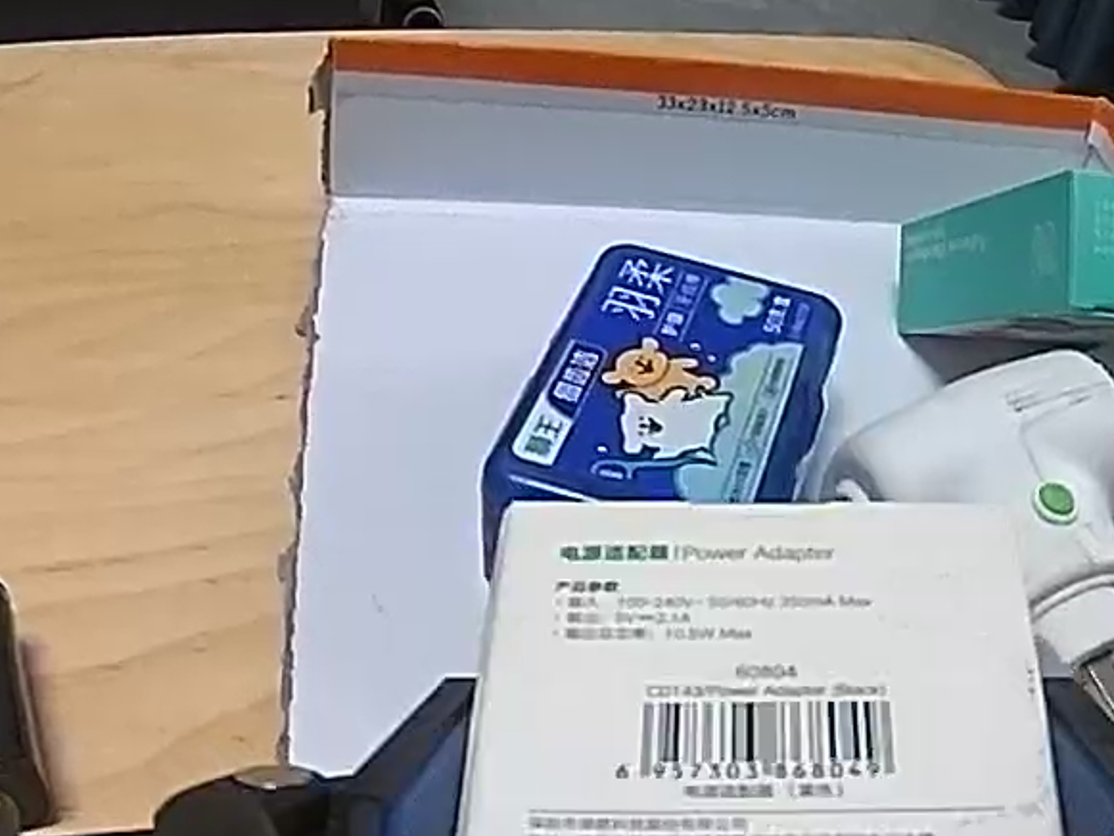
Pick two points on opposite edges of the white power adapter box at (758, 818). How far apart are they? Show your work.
Physical size ≈ 5.5 cm
Endpoints: (458, 822), (1058, 816)
Size in the image = √((1058 − 458)² + (822 − 816)²) = 600 px
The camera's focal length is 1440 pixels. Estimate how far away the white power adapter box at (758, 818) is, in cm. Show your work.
Depth = focal length × physical size / size in the image = 1440 × 5.5 / 600 = 13.2 cm
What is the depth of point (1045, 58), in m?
1.513
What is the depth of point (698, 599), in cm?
14.8
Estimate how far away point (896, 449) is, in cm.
27.6
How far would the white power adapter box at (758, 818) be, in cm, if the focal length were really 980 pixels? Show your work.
Depth = focal length × physical size / size in the image = 980 × 5.5 / 600 = 9.0 cm
